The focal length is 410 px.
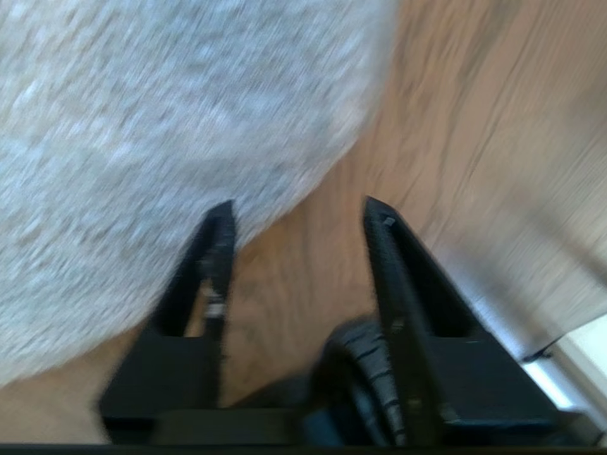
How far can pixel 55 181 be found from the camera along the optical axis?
142 mm

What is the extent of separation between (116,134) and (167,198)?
0.033 metres

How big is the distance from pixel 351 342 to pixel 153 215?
0.276 metres

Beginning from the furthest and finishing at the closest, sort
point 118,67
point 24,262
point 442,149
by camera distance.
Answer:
point 442,149 > point 24,262 > point 118,67

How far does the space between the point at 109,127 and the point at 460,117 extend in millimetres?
198

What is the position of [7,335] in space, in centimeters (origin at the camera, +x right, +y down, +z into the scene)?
(-13.5, 5.0, 17.4)

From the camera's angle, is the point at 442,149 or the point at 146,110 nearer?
the point at 146,110

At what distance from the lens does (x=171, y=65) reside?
0.135 m

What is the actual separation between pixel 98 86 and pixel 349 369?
0.324 meters

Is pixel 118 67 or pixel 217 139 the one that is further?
pixel 217 139

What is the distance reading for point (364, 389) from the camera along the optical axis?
0.364 metres

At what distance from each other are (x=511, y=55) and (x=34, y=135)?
23.5 centimetres

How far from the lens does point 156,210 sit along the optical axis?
6.52 inches

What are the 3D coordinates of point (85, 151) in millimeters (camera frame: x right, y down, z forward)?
(-78, -27, 140)

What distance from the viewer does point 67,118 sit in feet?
0.431

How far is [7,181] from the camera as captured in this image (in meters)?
0.135

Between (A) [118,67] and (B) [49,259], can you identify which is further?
(B) [49,259]

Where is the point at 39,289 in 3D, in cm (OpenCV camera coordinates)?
(-11.4, 2.7, 16.6)

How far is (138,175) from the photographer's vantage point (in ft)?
0.506

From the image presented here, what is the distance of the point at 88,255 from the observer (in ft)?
0.541

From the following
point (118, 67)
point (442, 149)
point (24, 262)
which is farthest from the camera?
point (442, 149)

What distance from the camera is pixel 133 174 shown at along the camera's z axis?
153 millimetres

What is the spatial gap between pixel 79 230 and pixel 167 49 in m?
0.079
